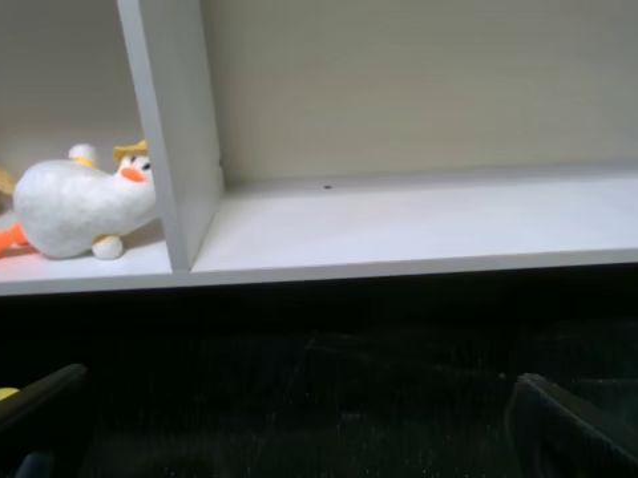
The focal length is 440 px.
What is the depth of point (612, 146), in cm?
45.4
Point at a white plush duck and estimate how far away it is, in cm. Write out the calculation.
Position in the image: (81, 206)
Endpoints: (50, 161), (56, 257)
Size in pixels = √((56 - 50)² + (257 - 161)²) = 96 px
Real size ≈ 7.3 cm
Distance from the camera = focal length × real size / size in pixels = 440 × 7.3 / 96 = 33.5 cm
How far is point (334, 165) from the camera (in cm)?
45.9
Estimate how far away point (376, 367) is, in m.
0.342
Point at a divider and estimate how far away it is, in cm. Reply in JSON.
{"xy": [161, 21], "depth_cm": 28.0}
